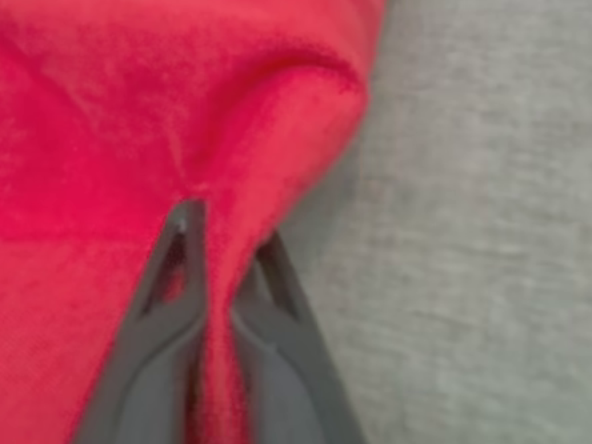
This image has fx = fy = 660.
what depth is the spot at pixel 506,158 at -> 0.11 m
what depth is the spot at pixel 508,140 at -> 0.12 m
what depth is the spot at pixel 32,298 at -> 0.11 m
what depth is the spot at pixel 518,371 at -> 0.10 m
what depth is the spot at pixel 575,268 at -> 0.10 m
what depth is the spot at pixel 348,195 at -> 0.11 m
